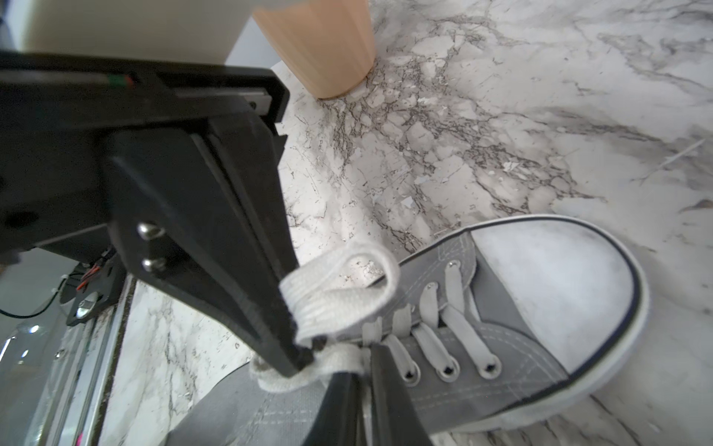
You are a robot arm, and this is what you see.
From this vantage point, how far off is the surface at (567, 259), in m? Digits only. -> 0.109
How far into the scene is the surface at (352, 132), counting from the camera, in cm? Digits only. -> 28.7
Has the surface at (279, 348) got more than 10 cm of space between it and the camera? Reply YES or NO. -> NO.
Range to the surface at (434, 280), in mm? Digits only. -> 133
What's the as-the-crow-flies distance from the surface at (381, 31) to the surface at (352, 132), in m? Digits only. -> 0.210
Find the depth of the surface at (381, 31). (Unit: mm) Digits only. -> 387
